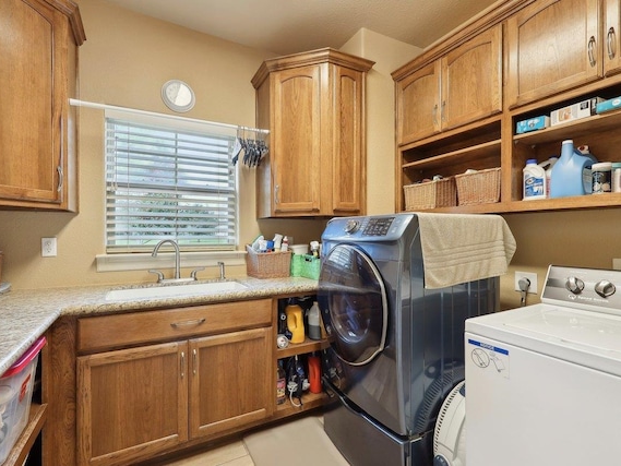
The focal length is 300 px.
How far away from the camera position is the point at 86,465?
4.33 feet

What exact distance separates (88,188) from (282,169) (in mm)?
1247

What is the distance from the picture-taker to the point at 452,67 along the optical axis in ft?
6.33

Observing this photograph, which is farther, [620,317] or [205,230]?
[205,230]

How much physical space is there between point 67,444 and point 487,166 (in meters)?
2.71

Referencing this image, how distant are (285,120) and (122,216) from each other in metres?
1.29

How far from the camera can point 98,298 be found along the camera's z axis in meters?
1.49

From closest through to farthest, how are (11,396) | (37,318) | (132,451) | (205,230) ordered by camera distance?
(11,396), (37,318), (132,451), (205,230)

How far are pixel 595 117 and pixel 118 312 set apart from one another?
7.55ft

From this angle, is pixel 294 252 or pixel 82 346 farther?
pixel 294 252

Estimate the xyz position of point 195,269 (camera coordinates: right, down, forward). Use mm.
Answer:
(-823, 258, 2131)

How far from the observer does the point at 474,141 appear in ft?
6.75

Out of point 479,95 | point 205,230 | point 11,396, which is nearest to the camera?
point 11,396

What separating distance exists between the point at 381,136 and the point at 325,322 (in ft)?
4.79

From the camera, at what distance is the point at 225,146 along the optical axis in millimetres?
2291

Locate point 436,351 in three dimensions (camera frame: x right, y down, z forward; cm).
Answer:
(56, 53, 136)

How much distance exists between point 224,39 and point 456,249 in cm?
220

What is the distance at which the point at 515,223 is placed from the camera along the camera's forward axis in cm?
189

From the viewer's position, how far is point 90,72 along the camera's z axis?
1851 mm

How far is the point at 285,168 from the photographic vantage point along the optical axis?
2142mm

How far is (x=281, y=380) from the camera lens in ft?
6.26

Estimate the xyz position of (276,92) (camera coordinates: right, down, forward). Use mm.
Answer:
(-244, -1004, 2140)

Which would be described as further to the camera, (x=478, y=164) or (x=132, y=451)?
(x=478, y=164)
